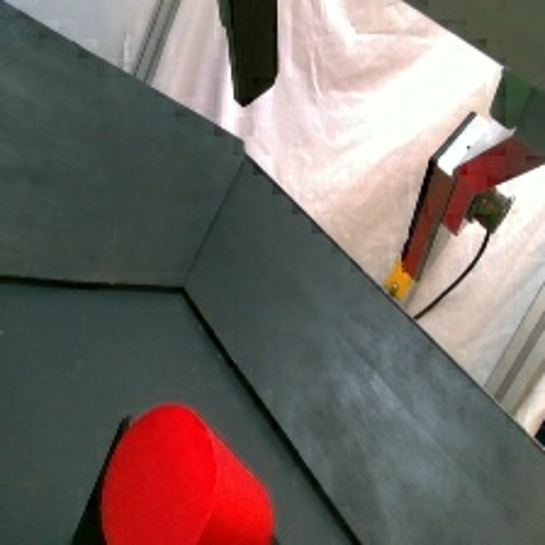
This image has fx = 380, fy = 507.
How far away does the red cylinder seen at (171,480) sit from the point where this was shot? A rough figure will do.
16 centimeters
